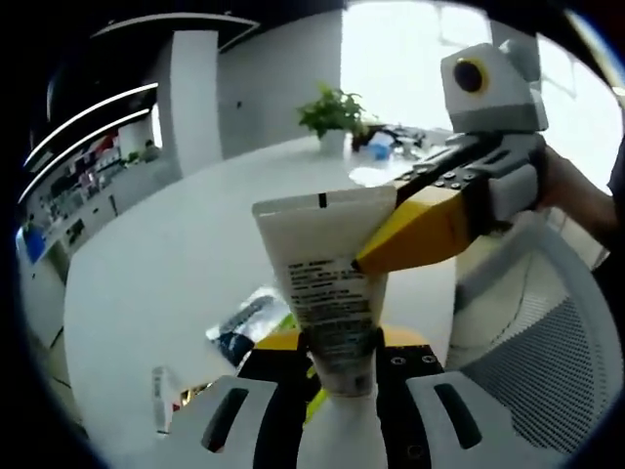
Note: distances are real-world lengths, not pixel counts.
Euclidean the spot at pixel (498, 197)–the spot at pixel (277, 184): 633 millimetres
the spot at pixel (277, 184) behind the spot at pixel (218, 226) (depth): 204 millimetres
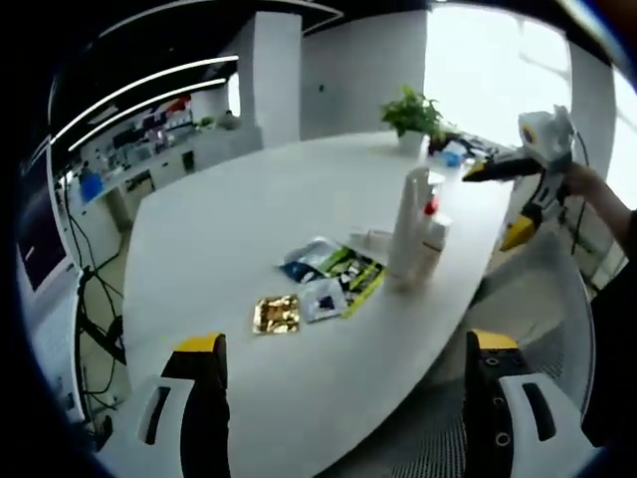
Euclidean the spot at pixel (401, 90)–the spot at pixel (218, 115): 4370 millimetres
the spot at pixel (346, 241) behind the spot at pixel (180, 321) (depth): 159 millimetres
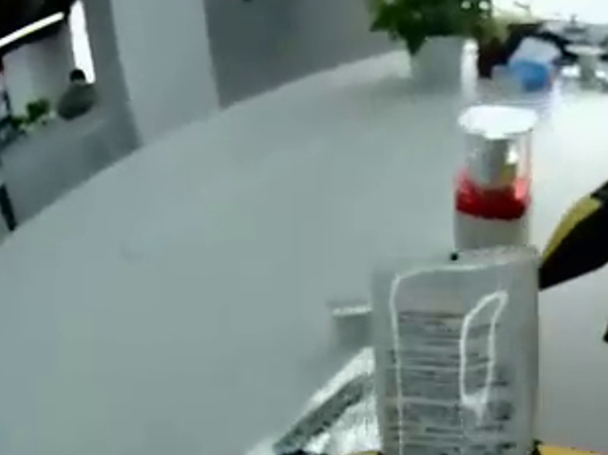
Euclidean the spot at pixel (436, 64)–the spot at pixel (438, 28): 93 millimetres
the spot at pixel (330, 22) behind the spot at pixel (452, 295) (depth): 2530 millimetres
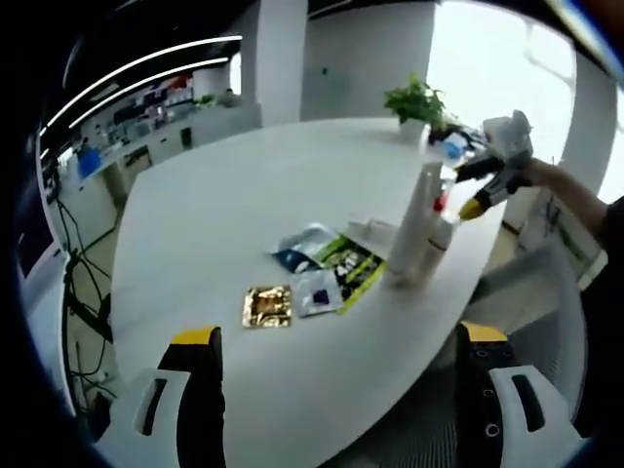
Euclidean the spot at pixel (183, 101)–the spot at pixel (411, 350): 5797 millimetres
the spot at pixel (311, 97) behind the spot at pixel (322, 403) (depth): 2499 millimetres
